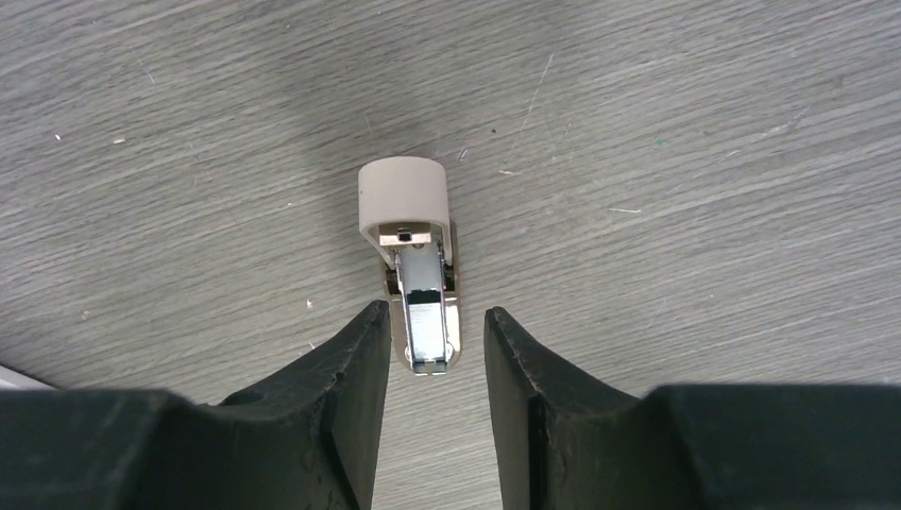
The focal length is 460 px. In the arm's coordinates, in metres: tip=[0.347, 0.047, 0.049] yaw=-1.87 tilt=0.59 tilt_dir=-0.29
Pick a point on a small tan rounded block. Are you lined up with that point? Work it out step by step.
Small tan rounded block: at (402, 191)
Going straight down, the gripper lands at: (436, 301)
Offset right in the picture ≈ -0.008 m
Offset up in the picture ≈ 0.045 m
Picture right, in the arm's axes = (cos(yaw), sin(yaw)) = (cos(-1.87), sin(-1.87)) = (-0.295, -0.956)
Picture up, in the arm's axes = (-sin(yaw), cos(yaw)) = (0.956, -0.295)
Move = offset right × picture right + offset up × picture up = -0.008 × (-0.295, -0.956) + 0.045 × (0.956, -0.295) = (0.045, -0.006) m
Target = tip + move = (0.347, 0.047) + (0.045, -0.006) = (0.392, 0.041) m
Length of the move = √(0.045² + (-0.006)²) = 0.045 m
Lined up (within 0.02 m)? 0.045 ≥ 0.02, so no
